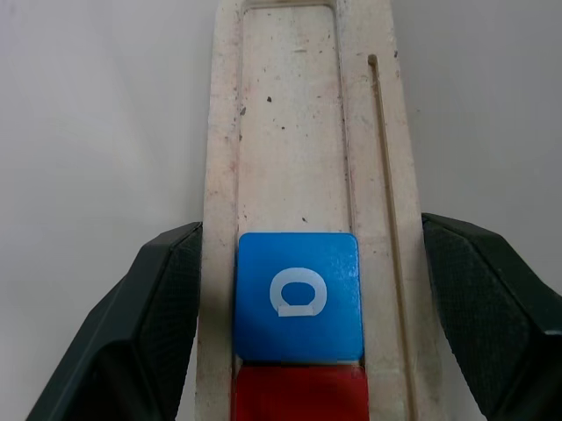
How wide is the blue block at (297, 313) where the fingers would close on it?
Options: 2 centimetres | 3 centimetres

3 centimetres

Distance, the red block at (272, 394) to the blue block at (297, 313), in centimeters? Roughly is fine.

2 centimetres.

If I'm looking through this camera, how far away is the blue block at (297, 313)?
Options: 78 centimetres | 18 centimetres | 9 centimetres | 37 centimetres

9 centimetres

Between the wooden tray at (309, 153) and the red block at (272, 394), which is further from where the shot was taken?
Options: the wooden tray | the red block

the wooden tray

